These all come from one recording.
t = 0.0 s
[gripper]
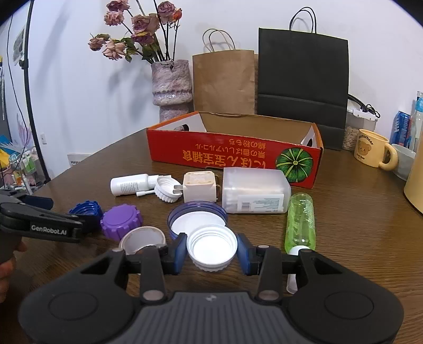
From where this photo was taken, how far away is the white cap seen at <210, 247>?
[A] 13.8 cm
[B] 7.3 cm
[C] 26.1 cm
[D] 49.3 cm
A
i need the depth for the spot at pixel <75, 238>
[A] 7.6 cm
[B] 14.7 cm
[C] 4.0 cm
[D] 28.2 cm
B
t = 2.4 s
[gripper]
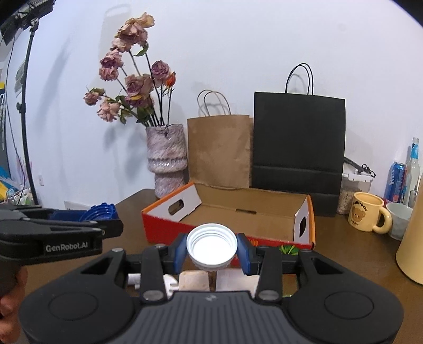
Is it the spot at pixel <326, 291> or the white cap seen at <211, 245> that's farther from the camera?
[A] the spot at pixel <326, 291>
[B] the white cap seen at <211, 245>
B
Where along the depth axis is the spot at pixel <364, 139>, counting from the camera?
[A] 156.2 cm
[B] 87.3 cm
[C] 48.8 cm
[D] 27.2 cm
C
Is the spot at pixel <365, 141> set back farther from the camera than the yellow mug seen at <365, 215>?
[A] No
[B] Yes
B
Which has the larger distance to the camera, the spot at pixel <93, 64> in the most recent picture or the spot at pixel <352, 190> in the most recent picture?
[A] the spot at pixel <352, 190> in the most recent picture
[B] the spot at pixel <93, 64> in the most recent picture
B
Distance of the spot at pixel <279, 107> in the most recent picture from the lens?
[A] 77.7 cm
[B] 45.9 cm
B
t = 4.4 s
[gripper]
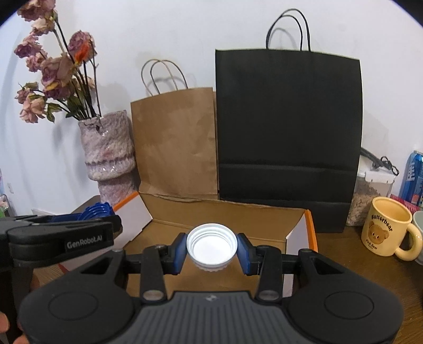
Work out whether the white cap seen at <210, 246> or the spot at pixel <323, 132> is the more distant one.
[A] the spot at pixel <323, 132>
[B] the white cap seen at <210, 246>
A
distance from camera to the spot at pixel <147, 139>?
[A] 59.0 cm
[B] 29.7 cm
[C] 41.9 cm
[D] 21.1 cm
C
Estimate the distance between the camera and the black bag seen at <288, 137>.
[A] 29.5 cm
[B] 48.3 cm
A
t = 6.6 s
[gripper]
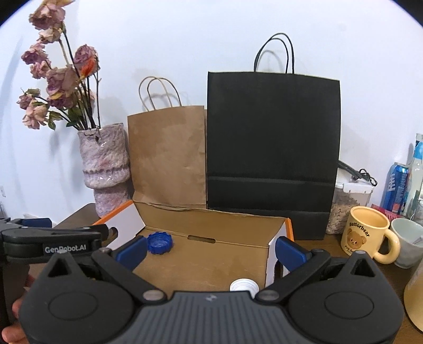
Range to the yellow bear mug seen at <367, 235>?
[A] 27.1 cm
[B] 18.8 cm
A
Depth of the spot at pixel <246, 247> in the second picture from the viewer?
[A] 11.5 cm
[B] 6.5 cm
A
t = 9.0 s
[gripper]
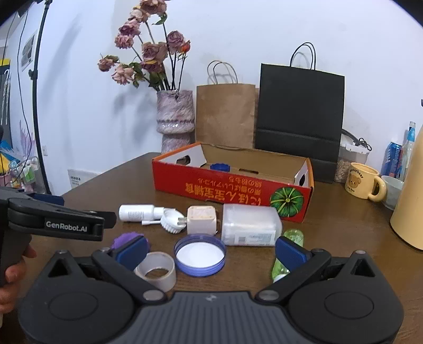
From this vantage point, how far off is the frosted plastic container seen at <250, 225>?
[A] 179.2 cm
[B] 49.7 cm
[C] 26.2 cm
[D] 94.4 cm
C
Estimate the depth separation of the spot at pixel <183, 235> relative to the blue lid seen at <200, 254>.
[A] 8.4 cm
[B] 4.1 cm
B
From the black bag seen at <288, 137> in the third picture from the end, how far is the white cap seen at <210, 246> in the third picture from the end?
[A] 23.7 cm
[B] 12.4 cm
A
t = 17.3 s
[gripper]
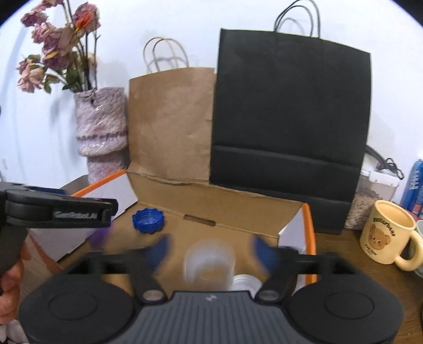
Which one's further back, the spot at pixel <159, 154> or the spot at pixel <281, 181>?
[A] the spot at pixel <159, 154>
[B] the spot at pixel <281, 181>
A
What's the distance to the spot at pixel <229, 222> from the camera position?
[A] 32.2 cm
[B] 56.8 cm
A
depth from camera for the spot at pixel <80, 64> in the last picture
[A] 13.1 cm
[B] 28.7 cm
B
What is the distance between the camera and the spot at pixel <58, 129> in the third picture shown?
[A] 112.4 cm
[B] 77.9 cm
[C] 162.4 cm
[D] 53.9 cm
D
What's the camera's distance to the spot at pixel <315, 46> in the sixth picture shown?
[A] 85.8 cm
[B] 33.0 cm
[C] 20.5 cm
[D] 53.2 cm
C
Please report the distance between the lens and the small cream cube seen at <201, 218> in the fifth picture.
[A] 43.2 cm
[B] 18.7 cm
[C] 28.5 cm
C
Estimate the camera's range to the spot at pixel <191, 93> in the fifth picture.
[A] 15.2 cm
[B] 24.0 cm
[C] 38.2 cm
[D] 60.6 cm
D
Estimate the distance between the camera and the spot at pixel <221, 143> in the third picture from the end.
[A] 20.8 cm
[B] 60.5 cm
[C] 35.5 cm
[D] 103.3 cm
C
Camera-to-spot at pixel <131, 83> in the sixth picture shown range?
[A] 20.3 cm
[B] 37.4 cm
B
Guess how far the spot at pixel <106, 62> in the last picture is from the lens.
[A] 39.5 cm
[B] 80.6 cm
A
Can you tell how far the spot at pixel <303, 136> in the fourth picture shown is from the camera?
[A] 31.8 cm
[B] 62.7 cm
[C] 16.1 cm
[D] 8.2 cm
A
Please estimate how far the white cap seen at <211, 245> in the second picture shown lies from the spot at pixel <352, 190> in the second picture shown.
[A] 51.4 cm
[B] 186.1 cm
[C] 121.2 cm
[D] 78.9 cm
A
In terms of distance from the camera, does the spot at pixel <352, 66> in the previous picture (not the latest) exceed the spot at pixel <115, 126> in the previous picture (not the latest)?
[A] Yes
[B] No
B
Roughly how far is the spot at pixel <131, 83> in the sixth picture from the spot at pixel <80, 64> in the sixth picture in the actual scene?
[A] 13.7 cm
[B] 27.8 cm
A
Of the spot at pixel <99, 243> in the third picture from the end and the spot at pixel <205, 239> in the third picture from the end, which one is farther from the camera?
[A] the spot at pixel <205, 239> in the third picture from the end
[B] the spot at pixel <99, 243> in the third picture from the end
A
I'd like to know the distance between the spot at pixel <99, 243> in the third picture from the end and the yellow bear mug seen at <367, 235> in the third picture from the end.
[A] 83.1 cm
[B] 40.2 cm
B
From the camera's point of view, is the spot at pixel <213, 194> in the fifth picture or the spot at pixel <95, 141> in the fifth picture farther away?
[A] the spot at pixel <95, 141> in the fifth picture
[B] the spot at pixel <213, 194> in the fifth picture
A
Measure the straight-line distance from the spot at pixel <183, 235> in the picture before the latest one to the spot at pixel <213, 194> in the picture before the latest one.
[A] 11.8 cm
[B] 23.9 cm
A
